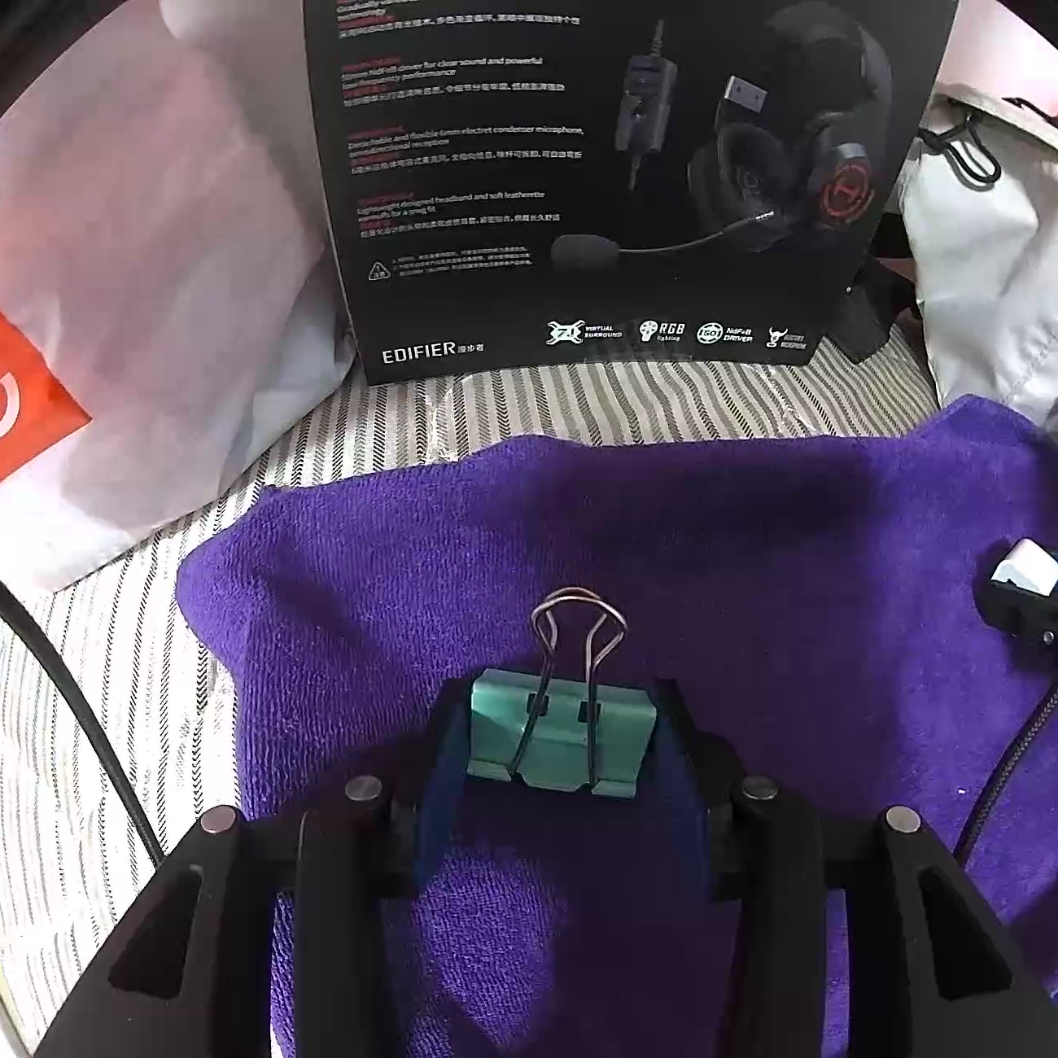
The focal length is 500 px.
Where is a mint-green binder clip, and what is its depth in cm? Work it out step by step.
Position in the image: (569, 736)
Endpoints: (479, 676), (649, 700)
Size in the image = √((649 − 479)² + (700 − 676)²) = 172 px
True size ≈ 3.9 cm
Distance = focal length × true size / size in the image = 500 × 3.9 / 172 = 11.3 cm
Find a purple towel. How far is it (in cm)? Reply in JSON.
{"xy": [800, 582], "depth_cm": 14.8}
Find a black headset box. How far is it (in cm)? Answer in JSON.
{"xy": [556, 181], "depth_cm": 12.3}
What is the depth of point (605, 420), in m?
0.18
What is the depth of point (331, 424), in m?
0.17
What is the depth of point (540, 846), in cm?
10.9
